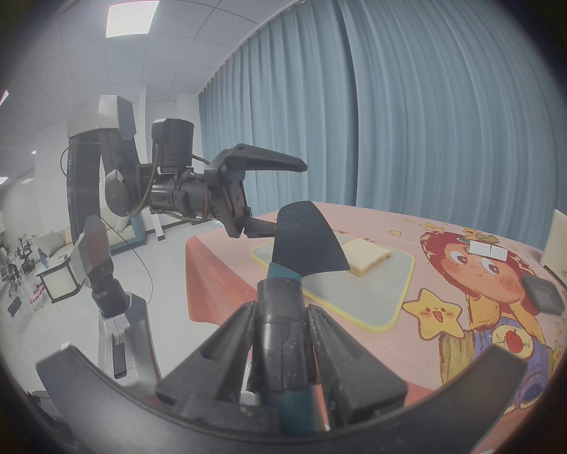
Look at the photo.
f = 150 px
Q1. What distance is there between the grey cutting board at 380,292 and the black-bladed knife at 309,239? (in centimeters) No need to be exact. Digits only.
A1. 13

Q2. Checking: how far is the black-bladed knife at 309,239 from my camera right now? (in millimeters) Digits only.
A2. 139

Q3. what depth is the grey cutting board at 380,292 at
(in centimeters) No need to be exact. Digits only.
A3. 17

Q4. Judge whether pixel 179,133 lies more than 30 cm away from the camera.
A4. Nope

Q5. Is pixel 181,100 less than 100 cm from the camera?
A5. Nope

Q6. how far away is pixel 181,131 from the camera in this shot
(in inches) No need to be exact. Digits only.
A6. 6

